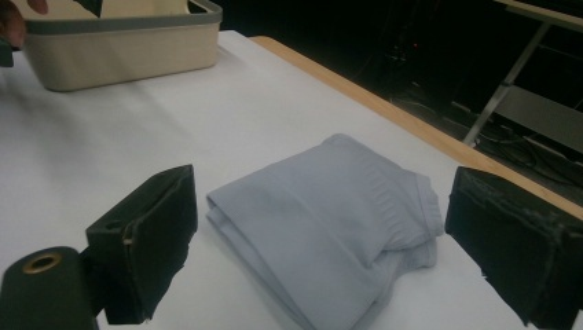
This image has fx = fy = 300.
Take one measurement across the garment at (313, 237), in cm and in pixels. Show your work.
Real size ≈ 15.1 cm
Edge pixels: (263, 281), (396, 165)
Size in pixels = √((396 − 263)² + (281 − 165)²) = 176 px
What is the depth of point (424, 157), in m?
0.399
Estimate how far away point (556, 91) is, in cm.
140.3
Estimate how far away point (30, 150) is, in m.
0.298
